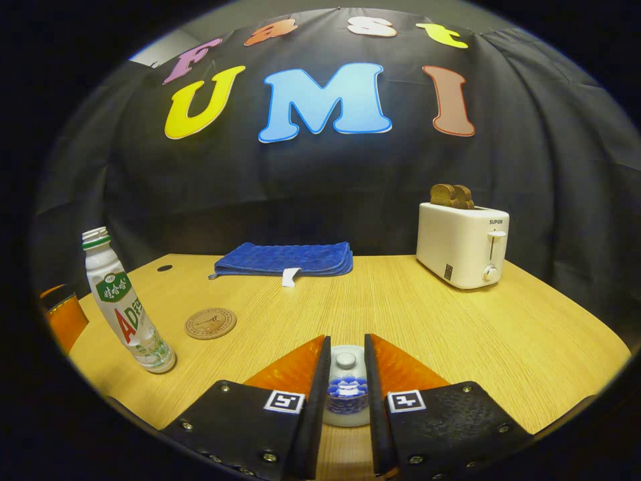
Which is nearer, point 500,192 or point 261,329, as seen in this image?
point 261,329

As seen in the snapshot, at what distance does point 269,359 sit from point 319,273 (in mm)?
263

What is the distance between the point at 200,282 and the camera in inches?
17.07

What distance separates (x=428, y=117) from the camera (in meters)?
0.45

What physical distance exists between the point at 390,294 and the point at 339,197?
317mm

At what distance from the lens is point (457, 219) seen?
0.31m

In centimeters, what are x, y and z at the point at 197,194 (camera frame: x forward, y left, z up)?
(58.3, 39.3, 16.7)

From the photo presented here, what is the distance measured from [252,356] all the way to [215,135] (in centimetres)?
65.5

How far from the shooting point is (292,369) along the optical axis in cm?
9.7

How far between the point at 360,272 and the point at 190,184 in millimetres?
598

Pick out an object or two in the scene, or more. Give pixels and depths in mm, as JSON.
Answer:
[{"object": "lid", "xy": [346, 361], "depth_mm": 115}, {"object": "teapot", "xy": [346, 397], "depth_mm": 90}, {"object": "coaster", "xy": [210, 323], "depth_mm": 267}]

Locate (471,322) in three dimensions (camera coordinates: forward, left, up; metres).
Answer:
(0.221, -0.207, -0.130)

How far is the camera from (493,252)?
28.0 centimetres

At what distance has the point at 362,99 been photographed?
0.46 metres

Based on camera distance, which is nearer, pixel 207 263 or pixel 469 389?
pixel 469 389

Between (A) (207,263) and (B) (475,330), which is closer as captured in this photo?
(B) (475,330)

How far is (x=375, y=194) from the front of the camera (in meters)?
0.53

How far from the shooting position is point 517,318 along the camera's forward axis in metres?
0.19
